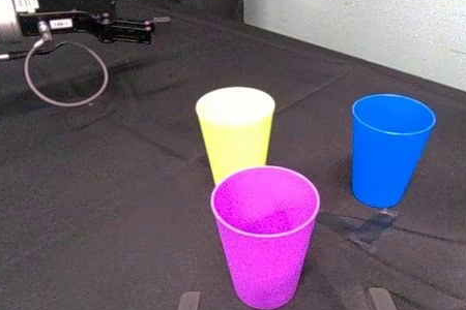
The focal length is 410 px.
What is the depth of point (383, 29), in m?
0.855
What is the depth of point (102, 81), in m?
0.561
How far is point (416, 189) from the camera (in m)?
0.375
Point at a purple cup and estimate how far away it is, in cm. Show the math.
Position in the image: (265, 207)
Endpoints: (255, 167), (292, 296)
Span in pixels = √((292 − 255)² + (296 − 167)²) = 134 px
Physical span ≈ 9.0 cm
Distance = focal length × physical span ÷ span in pixels = 410 × 9.0 ÷ 134 = 27.5 cm
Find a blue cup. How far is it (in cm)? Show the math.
Position in the image: (394, 124)
Endpoints: (394, 94), (394, 205)
Span in pixels = 205 − 94 = 111 px
Physical span ≈ 9.5 cm
Distance = focal length × physical span ÷ span in pixels = 410 × 9.5 ÷ 111 = 35.1 cm
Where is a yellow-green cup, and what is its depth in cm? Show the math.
Position in the image: (251, 110)
Endpoints: (204, 139), (271, 122)
Span in pixels = √((271 − 204)² + (139 − 122)²) = 69 px
Physical span ≈ 5.6 cm
Distance = focal length × physical span ÷ span in pixels = 410 × 5.6 ÷ 69 = 33.3 cm
